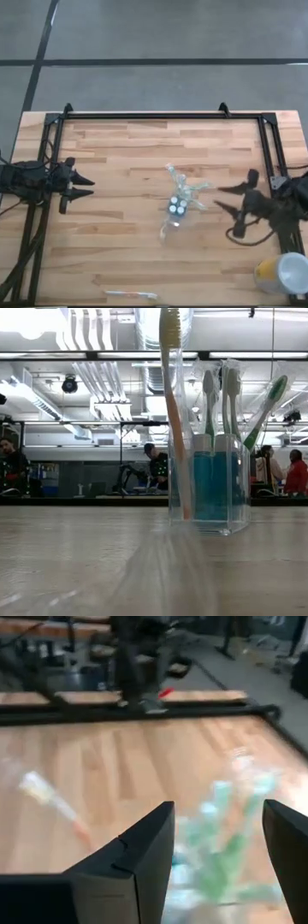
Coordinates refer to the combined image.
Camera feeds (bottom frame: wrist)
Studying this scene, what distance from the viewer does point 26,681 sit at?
616 mm

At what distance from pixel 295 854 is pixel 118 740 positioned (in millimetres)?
583

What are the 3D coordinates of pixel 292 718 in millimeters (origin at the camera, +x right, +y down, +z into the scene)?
(1442, -534, 2709)

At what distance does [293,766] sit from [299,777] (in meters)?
0.036

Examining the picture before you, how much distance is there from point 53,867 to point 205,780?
0.965ft

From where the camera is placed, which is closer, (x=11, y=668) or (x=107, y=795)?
(x=107, y=795)

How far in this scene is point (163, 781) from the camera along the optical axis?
0.527 meters

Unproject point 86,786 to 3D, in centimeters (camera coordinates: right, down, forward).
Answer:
(-11.4, 2.8, 51.3)

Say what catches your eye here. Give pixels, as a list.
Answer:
- toothbrushes [225, 863]

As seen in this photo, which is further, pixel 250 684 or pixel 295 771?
pixel 250 684

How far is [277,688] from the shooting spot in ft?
11.139

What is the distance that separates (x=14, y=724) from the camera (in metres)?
0.663

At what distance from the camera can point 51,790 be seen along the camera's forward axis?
0.502 meters

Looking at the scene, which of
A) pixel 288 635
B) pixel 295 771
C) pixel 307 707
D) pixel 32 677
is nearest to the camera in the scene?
pixel 295 771

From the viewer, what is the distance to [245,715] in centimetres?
77.7

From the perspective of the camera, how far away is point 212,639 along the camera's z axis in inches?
184.94

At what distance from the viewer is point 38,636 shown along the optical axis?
146.8cm

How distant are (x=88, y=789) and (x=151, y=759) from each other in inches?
5.71
